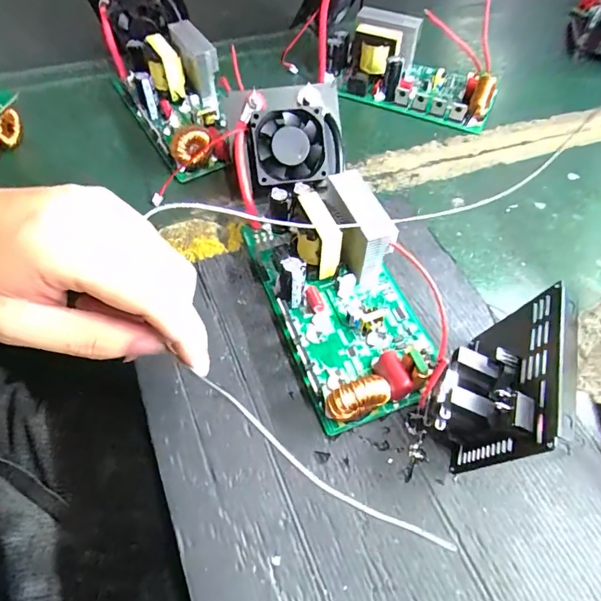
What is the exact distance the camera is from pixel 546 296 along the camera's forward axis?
0.832 feet

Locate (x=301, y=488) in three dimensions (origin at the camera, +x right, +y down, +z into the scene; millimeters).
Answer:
(1, 113, 269)

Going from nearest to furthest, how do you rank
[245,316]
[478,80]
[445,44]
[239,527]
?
1. [239,527]
2. [245,316]
3. [478,80]
4. [445,44]

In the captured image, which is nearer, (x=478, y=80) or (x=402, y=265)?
(x=402, y=265)

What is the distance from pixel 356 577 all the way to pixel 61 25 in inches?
48.40

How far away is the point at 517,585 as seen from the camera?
244mm

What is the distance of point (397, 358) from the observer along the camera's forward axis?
0.946 feet

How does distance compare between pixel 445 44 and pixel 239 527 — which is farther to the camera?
pixel 445 44

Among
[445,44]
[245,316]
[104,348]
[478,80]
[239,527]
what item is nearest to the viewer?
[104,348]

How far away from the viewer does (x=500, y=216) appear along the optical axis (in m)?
0.388

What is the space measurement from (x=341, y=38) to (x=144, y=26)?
0.713 feet

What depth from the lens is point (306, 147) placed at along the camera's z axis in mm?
377

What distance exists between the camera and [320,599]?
238mm

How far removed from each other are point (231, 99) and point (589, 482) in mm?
390

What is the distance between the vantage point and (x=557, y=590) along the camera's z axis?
242 mm

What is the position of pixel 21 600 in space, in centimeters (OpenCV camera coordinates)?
(-17.8, 19.1, 28.5)

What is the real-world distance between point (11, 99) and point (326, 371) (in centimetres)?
39.0

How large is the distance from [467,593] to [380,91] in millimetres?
439

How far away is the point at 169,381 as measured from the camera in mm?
302

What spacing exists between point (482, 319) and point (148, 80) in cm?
37.5

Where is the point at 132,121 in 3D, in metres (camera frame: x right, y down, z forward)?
(-0.180, -0.192, 0.478)

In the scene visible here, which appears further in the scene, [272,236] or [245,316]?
[272,236]

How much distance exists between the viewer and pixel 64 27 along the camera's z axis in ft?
3.324
